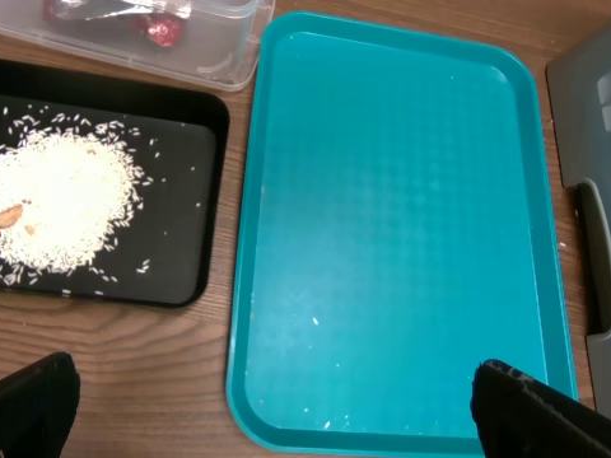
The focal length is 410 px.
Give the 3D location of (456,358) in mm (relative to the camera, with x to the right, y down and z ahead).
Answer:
(131, 113, 370)

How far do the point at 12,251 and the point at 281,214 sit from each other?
221 millimetres

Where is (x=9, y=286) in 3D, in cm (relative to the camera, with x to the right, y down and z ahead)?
(-22.9, 4.5, 30.3)

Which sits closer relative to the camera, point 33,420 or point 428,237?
point 33,420

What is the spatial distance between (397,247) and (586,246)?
0.685 feet

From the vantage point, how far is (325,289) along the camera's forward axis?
1.183ft

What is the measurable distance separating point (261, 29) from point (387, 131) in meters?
0.164

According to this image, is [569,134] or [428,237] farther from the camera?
[569,134]

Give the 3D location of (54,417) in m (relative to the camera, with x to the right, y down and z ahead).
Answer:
(-0.052, 0.039, 0.082)

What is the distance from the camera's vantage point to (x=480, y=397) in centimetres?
9.6

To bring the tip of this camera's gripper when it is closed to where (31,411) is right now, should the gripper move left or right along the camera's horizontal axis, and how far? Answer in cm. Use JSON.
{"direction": "left", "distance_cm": 4.4}

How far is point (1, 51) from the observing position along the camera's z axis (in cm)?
35.5

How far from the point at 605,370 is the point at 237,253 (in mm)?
344

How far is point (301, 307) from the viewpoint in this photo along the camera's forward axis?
351 millimetres

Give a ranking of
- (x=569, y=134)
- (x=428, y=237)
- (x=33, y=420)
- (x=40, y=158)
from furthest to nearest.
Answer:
(x=569, y=134) → (x=428, y=237) → (x=40, y=158) → (x=33, y=420)

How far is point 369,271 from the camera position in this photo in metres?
0.375

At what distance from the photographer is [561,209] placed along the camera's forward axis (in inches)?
17.63

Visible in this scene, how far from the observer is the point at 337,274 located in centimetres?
36.8

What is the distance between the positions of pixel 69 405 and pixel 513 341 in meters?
0.389

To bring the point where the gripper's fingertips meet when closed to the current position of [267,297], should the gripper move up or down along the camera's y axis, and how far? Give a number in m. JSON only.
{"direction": "down", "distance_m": 0.023}

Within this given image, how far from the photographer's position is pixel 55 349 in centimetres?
30.1

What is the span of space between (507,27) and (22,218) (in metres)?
0.557

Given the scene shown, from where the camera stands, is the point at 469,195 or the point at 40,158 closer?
the point at 40,158

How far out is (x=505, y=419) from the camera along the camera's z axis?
0.281 feet

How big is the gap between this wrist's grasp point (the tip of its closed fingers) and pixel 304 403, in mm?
258

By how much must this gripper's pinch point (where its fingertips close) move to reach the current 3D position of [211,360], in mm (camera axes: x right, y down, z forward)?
(-68, 71, 231)

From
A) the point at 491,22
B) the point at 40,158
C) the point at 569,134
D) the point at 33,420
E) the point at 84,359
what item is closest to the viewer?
the point at 33,420
